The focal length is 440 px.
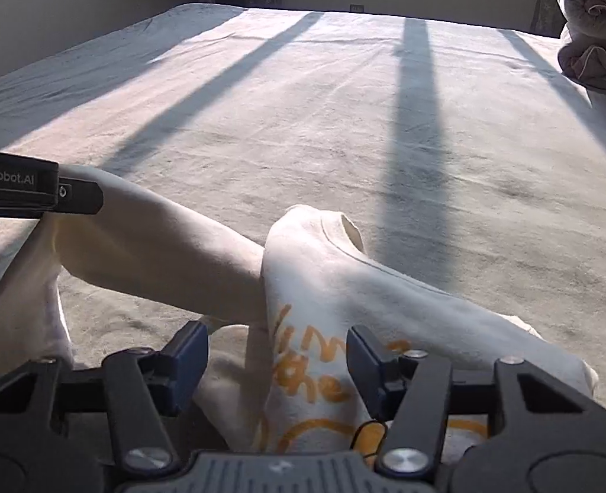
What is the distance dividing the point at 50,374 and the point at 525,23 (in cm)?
255.3

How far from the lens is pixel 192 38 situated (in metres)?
1.116

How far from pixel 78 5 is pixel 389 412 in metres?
2.305

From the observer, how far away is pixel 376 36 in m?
1.028

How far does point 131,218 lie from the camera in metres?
0.186

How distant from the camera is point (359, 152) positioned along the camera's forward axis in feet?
1.587

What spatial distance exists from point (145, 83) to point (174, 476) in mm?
830

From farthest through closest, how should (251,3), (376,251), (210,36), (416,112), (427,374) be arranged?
(251,3) → (210,36) → (416,112) → (376,251) → (427,374)

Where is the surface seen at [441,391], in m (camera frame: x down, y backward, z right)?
(0.028, -0.079, 0.027)

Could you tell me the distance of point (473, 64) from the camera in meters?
0.802

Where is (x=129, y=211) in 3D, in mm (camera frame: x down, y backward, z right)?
(-15, -185, -77)

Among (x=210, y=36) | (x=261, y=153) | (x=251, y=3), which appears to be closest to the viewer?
(x=261, y=153)

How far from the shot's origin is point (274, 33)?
1099mm

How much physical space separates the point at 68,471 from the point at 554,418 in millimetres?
77

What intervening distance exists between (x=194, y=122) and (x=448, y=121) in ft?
1.146

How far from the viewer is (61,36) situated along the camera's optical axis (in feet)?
5.559

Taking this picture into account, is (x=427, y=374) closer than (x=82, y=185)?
Yes

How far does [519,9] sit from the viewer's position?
1900 mm

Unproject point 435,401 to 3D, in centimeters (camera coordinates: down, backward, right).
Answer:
(2.9, -7.5, 2.5)

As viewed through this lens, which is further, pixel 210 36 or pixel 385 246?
pixel 210 36

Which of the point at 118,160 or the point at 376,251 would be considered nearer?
the point at 376,251

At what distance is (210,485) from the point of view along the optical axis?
5.2 cm

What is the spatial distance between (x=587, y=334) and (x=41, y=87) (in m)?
1.069
